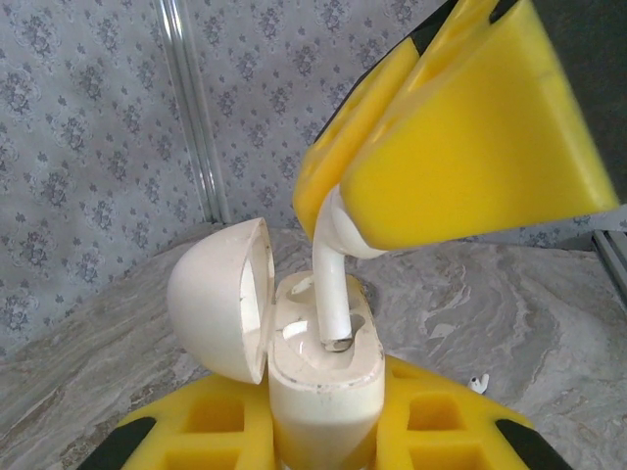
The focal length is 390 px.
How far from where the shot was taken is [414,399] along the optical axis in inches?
2.36

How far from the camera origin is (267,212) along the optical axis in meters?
0.813

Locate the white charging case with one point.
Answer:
(323, 387)

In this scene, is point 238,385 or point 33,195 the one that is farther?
point 33,195

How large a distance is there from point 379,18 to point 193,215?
0.508 m

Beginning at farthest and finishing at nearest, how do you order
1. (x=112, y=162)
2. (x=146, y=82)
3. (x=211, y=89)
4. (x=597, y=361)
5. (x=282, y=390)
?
(x=211, y=89), (x=146, y=82), (x=112, y=162), (x=597, y=361), (x=282, y=390)

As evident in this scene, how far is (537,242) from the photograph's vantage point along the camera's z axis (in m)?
0.656

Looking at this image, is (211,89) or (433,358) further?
(211,89)

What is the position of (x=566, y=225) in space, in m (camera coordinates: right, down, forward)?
(0.421, -0.016, 0.628)

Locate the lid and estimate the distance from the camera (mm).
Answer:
(220, 295), 55 mm

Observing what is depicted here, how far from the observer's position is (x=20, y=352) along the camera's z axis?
472mm

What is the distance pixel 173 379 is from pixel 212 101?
0.534m

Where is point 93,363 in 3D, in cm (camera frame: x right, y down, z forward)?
(-25.6, 15.1, 44.7)

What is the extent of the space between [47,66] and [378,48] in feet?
1.556

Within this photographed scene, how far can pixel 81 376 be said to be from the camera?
16.96 inches

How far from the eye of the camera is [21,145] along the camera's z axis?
490 mm

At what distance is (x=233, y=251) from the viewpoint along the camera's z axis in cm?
6.0

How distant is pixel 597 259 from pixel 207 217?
27.95 inches

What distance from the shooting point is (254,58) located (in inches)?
26.67
